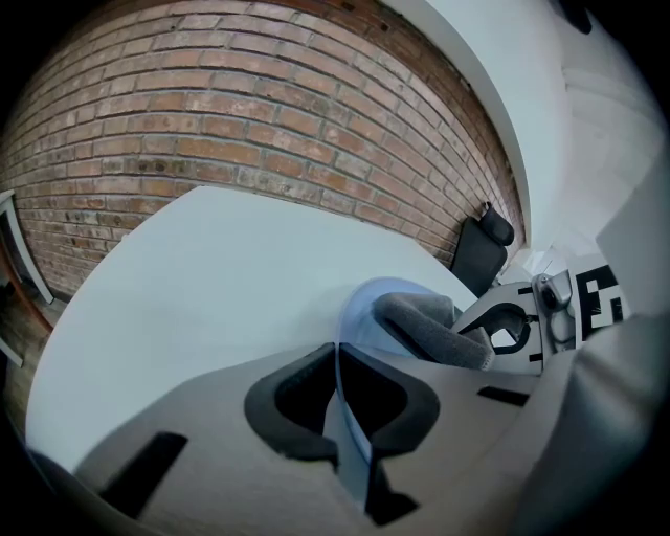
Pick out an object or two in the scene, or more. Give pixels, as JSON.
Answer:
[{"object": "brick wall", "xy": [208, 114]}]

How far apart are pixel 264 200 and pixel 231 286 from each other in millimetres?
315

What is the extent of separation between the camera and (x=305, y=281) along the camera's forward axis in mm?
204

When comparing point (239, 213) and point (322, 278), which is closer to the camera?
point (322, 278)

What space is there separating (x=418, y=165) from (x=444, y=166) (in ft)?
0.487

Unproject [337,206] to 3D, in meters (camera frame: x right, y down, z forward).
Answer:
(0.008, -0.196, 0.498)

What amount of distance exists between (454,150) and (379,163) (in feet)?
1.237

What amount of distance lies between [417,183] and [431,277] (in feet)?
1.228

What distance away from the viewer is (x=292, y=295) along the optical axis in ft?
0.578

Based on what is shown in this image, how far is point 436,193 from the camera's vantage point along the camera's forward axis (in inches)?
22.58

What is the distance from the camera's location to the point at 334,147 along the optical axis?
1.251 ft

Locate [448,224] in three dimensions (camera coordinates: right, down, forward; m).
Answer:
(0.596, -0.222, 0.713)

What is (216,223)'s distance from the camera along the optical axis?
0.222 meters

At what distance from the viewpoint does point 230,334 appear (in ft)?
0.371

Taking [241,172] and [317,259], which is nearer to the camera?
[317,259]

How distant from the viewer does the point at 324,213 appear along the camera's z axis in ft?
1.561

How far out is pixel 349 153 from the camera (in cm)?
40.2

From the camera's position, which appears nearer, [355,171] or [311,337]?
[311,337]
